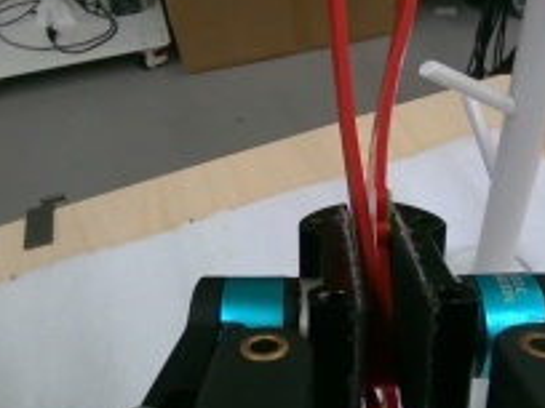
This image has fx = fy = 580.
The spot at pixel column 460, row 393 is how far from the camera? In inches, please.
3.1 inches.
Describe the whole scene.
A black gripper with blue metallic parts holds a thin red strap or loop between its jaws, above a table with a wooden edge and a white covering. A white stand with pegs is on the right. Behind the table are a grey floor, a brown box and a white surface on a wheel with cables on it.
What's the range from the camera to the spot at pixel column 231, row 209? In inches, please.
17.6 inches.
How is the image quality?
Low resolution and slightly blurry, with even lighting.
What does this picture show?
A robot gripper is holding a thin red strap or loop over a white-covered table, next to a white stand with pegs.
